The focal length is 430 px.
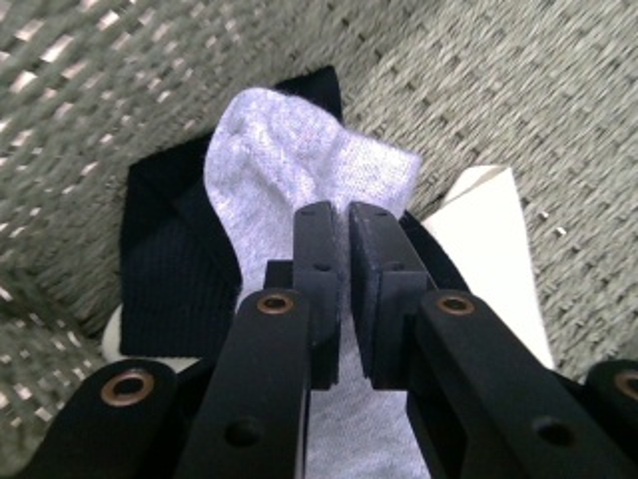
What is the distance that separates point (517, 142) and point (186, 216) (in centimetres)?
14.9

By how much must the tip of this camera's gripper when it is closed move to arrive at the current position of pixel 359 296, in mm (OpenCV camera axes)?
(1, 11, -15)

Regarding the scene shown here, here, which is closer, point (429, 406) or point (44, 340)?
point (429, 406)

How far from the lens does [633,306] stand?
0.19 metres

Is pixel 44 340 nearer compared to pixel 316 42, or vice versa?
pixel 44 340

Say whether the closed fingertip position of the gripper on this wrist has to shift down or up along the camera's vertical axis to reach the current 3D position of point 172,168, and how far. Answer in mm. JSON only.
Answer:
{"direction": "up", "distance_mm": 31}

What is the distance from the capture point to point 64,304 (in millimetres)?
189

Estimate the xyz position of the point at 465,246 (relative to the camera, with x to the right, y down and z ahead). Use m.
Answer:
(0.060, 0.003, 0.177)

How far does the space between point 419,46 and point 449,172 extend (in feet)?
0.20

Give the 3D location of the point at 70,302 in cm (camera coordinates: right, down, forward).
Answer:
(-11.1, 2.8, 19.0)

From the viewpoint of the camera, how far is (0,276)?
0.542 feet

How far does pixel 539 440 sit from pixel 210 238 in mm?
134

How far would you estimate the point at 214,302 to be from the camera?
16.1 centimetres

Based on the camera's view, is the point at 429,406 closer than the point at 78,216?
Yes

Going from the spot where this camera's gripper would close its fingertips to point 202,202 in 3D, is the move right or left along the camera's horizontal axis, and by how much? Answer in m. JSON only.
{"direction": "left", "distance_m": 0.052}

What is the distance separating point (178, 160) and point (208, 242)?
3.8cm

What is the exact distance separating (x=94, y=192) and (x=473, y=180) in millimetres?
163

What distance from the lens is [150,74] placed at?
0.15 metres

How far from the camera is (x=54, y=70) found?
12.0 centimetres

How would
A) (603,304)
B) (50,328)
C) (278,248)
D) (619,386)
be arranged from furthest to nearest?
(603,304) > (50,328) > (278,248) > (619,386)

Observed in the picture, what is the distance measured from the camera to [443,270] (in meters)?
0.17

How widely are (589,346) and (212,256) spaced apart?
0.17m

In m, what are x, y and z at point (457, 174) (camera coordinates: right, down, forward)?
(0.063, -0.029, 0.197)

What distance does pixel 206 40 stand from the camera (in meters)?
0.16

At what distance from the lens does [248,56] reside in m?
0.20

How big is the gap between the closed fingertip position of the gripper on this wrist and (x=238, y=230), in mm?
57

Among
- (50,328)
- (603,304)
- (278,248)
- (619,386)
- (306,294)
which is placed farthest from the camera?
(603,304)
